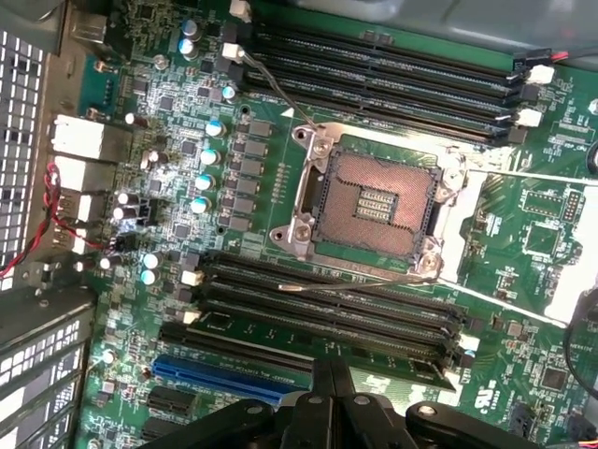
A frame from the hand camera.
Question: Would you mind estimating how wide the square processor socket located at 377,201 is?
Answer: Around 5.8 cm.

